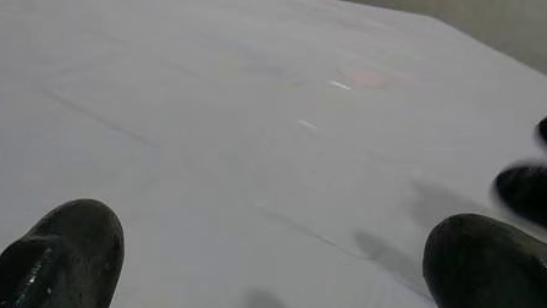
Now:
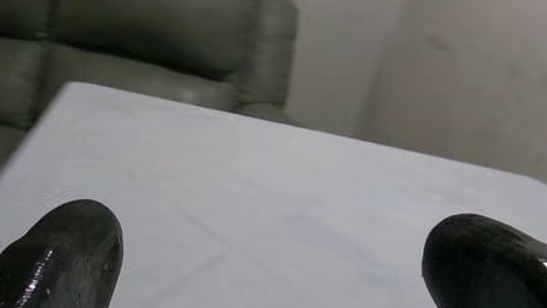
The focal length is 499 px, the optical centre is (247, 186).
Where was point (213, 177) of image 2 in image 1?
[114, 5]
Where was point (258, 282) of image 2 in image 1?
[153, 64]
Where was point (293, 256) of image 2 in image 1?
[189, 51]
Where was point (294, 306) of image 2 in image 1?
[186, 77]
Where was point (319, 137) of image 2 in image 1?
out of view
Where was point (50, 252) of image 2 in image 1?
on the gripper
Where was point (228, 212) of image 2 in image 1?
[128, 25]
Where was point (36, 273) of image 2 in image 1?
on the gripper
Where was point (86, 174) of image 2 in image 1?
out of view
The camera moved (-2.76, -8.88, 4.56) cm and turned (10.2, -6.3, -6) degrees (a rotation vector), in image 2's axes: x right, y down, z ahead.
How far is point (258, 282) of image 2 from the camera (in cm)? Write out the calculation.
Match in image 1: (153, 64)
Lens distortion: small
Corrected for the turn = (153, 64) rotated by (-10.2, 6.3, 6) degrees = (219, 150)
Disparity in y = 150 − 282 = -132 px
Pixels from centre = 150 − 186 = -36 px
Depth = (focal length × move down − pixels from centre × move ahead) ÷ disparity = (499 × (-8.88) − (-36) × 4.56) ÷ (-132) = (-4431.12 − (-164.16)) ÷ (-132) = -4266.96 ÷ (-132) = 32.3 cm
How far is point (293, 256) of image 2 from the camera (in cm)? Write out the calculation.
Match in image 1: (189, 51)
Lens distortion: small
Corrected for the turn = (189, 51) rotated by (-10.2, 6.3, 6) degrees = (254, 141)
Disparity in y = 141 − 256 = -115 px
Pixels from centre = 141 − 186 = -45 px
Depth = (focal length × move down − pixels from centre × move ahead) ÷ disparity = (499 × (-8.88) − (-45) × 4.56) ÷ (-115) = (-4431.12 − (-205.2)) ÷ (-115) = -4225.92 ÷ (-115) = 36.7 cm
